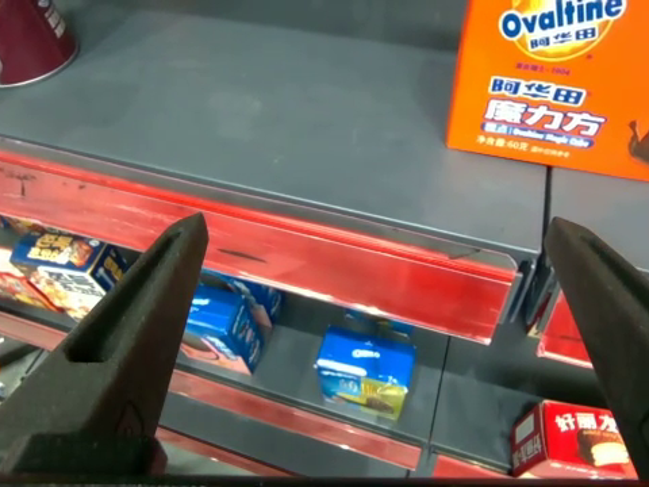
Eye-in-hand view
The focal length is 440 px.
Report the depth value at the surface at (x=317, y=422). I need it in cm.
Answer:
The camera is 57.3 centimetres from the surface at (x=317, y=422).
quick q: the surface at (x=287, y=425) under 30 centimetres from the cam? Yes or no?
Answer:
no
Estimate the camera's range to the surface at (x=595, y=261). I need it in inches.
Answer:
Estimated at 3.9 inches.
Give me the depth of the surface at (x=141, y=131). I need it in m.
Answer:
Estimated at 0.253 metres.
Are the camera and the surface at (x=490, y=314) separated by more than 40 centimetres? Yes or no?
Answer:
no
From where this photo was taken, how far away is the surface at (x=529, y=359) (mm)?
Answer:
I'd estimate 570 millimetres.
